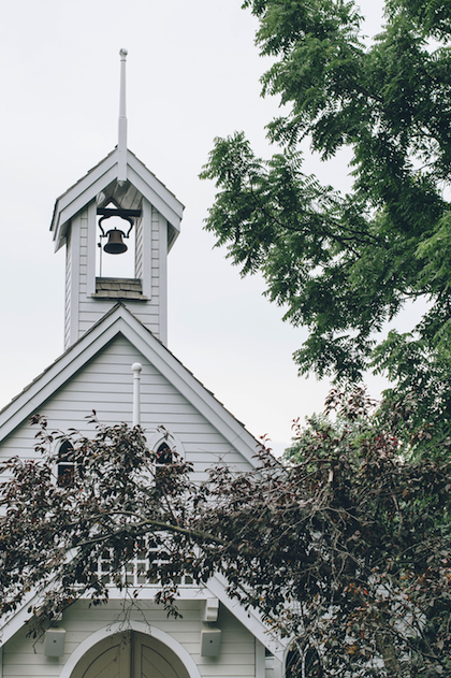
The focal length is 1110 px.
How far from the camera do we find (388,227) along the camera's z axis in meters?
13.8

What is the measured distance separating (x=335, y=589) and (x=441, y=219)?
4021 millimetres

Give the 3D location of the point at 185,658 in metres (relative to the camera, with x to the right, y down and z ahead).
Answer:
(-0.55, 4.36, 15.01)

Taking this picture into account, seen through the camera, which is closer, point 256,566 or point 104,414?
point 256,566

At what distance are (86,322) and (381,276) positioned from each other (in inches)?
256

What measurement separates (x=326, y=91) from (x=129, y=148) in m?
6.04

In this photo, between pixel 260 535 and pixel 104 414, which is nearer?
pixel 260 535

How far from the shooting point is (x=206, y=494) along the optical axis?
10769 mm

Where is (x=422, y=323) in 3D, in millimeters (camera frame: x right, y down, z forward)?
(2435, -185, 13638)

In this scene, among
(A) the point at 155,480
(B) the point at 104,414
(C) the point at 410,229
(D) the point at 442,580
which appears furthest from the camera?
(B) the point at 104,414

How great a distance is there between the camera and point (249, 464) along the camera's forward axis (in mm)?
17040

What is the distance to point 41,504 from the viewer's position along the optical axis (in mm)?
10160

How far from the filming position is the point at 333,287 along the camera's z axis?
15.9 meters

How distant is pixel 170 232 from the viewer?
64.3 ft

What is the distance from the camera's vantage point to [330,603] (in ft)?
31.0

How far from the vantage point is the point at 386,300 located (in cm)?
1487

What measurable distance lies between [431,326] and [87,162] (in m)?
8.26

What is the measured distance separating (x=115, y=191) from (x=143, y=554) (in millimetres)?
10246

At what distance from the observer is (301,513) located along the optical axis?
951 cm

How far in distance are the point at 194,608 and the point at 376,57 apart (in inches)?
302

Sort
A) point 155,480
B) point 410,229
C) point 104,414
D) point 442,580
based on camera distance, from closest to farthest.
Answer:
point 442,580 → point 155,480 → point 410,229 → point 104,414

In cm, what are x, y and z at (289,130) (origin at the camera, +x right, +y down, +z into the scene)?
(85, -275, 1469)

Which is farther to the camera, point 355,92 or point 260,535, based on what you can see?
point 355,92
